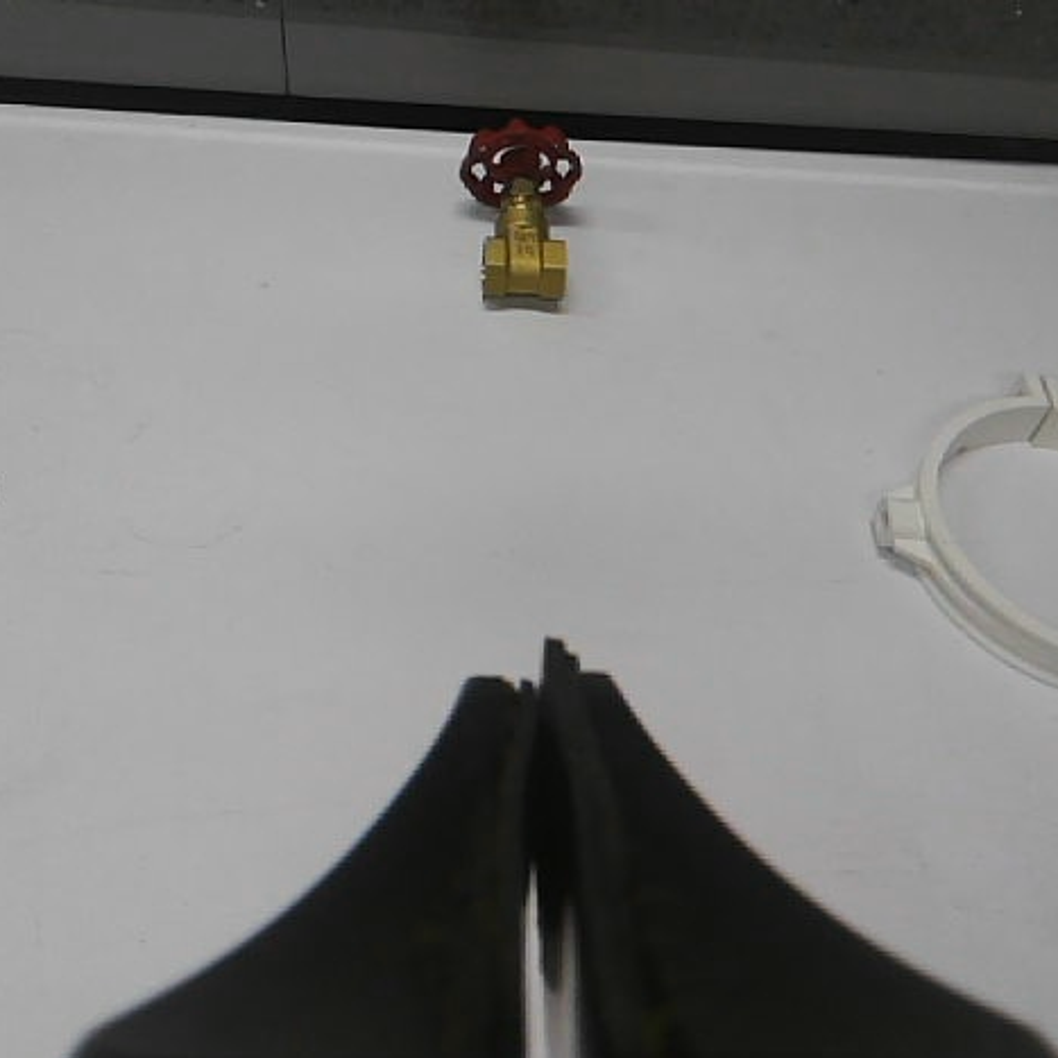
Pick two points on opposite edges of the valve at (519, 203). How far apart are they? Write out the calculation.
Actual size ≈ 7.5 cm
Edges: (516, 294), (523, 120)
Apparent size = √((523 - 516)² + (294 - 120)²) = 174 px
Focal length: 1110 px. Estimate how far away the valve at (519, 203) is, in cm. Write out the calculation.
Distance = focal length · actual size / apparent size = 1110 · 7.5 / 174 = 47.8 cm
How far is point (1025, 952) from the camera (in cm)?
31.7
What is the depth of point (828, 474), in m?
0.42
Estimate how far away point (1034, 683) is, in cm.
37.4
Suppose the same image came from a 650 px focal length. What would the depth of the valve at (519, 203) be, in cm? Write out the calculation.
Distance = focal length · actual size / apparent size = 650 · 7.5 / 174 = 28.0 cm
